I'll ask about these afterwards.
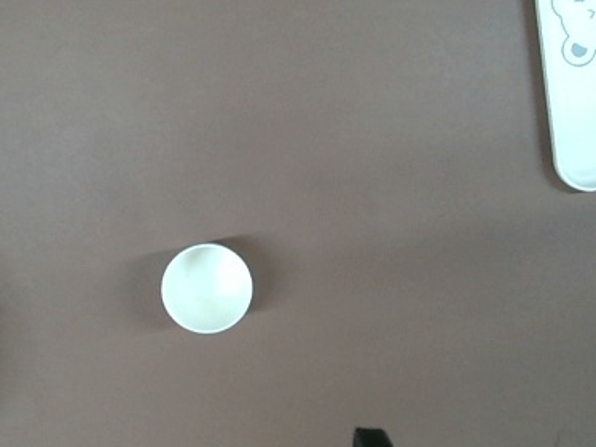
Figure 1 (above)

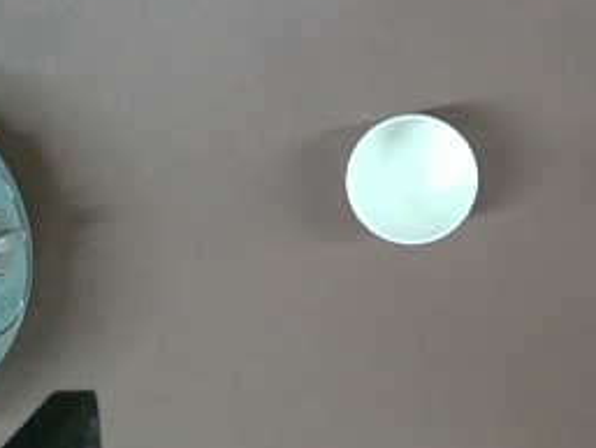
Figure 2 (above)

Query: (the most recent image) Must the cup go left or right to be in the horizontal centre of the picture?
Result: Left
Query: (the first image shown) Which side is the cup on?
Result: Left
